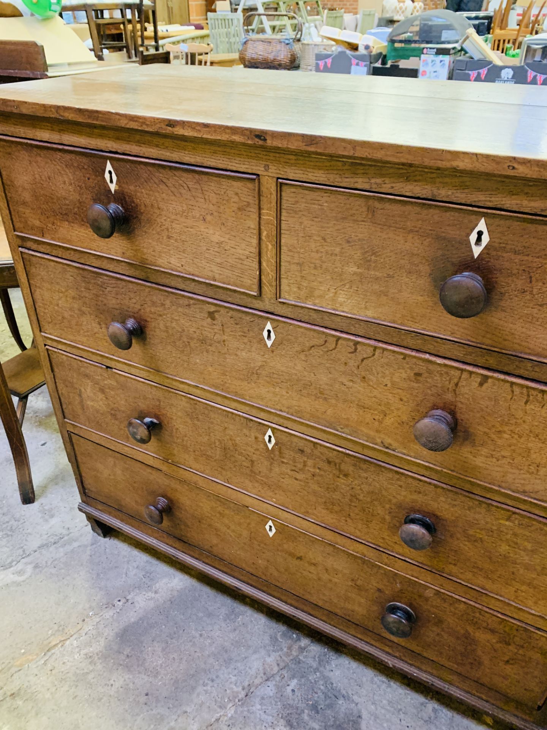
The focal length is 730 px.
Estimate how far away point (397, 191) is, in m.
2.140
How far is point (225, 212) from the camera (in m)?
2.335
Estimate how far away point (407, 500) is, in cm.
247.2
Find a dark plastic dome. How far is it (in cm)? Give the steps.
Pixel: (431, 28)
Edges: (389, 34), (471, 24)
Apparent size = sqrt((471 - 389)**2 + (34 - 24)**2) = 83 px
Physical size ~ 50.5 cm
Distance = focal length * physical size / apparent size = 730 * 50.5 / 83 = 444.2 cm
